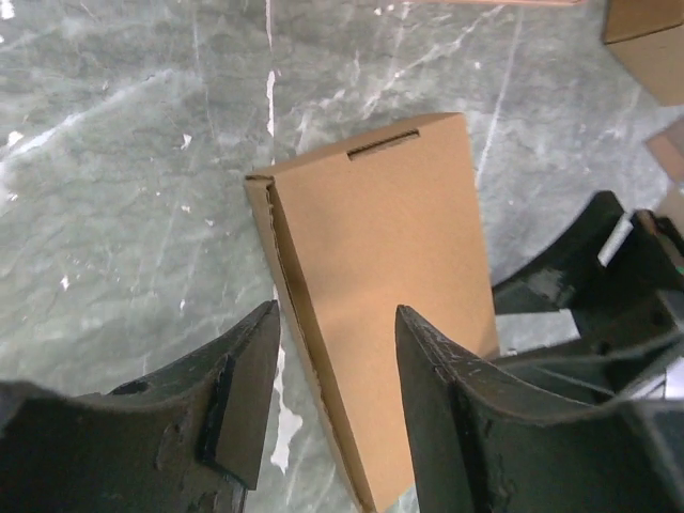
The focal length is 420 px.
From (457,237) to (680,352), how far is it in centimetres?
12.1

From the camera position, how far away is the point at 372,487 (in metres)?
0.233

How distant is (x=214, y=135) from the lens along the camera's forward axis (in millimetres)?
190

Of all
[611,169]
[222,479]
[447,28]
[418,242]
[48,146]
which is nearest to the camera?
[222,479]

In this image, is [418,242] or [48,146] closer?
[48,146]

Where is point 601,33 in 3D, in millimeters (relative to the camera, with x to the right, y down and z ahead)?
(244, -211, 387)

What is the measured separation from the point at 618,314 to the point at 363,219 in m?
0.171

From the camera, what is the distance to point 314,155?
0.203 m

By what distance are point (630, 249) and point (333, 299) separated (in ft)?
0.591

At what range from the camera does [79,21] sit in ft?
0.510

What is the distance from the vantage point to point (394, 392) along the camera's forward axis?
0.232 m

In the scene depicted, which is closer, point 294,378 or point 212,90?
point 212,90

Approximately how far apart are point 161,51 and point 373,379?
0.600ft

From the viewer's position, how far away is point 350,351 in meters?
0.210

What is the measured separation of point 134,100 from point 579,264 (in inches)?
10.59

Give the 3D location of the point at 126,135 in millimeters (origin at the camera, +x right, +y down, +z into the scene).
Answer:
(-87, -51, 169)

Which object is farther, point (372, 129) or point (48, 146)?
point (372, 129)

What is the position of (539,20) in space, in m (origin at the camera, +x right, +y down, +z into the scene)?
(0.157, -0.188, 0.327)

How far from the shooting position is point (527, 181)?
344mm

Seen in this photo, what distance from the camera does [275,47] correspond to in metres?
0.202

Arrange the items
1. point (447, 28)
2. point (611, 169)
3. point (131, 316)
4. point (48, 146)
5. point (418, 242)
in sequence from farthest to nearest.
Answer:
point (611, 169) > point (447, 28) > point (418, 242) > point (131, 316) > point (48, 146)

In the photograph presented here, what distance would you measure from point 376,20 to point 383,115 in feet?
0.171

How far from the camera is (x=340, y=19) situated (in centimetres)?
22.1
